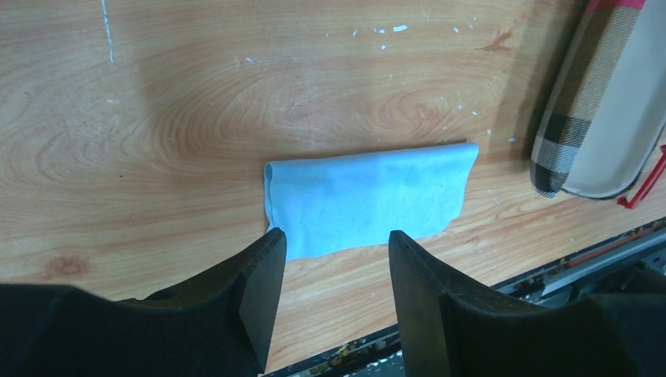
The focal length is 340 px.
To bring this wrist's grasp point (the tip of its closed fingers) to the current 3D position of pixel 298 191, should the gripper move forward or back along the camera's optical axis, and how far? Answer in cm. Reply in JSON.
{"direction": "forward", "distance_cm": 3.2}

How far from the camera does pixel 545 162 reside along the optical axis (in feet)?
0.70

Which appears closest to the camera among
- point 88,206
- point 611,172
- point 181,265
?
point 88,206

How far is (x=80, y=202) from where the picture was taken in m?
0.14

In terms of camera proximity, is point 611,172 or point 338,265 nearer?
point 338,265

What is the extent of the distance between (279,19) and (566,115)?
172mm

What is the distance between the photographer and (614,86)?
23.4cm

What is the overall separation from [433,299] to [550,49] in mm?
228

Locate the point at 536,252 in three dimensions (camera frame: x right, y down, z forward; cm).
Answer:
(18.5, 5.7, 31.6)

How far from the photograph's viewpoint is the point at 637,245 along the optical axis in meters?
0.41

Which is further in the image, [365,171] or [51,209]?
[365,171]

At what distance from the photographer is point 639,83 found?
23.3cm

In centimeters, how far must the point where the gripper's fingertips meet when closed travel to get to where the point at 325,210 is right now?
4.8

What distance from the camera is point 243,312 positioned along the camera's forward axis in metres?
0.08

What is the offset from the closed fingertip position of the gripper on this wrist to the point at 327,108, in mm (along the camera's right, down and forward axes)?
(-6, -62, 28)

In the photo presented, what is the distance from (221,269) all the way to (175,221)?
3.37 inches

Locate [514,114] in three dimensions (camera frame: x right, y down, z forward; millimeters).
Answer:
(123, -55, 237)

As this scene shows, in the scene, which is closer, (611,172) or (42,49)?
(42,49)

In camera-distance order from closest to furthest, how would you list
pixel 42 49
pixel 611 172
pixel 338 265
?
1. pixel 42 49
2. pixel 338 265
3. pixel 611 172

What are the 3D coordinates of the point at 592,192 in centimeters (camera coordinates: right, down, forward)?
(19.3, 0.0, 25.5)

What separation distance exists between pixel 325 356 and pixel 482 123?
0.20 m

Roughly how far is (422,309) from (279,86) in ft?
0.40

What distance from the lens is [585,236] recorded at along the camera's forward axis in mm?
344

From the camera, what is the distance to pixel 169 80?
0.468 ft

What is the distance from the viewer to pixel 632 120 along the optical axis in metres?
0.23

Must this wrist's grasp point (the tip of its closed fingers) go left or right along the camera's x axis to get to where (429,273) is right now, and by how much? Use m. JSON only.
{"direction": "right", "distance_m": 0.026}

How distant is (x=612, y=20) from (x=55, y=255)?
303 mm
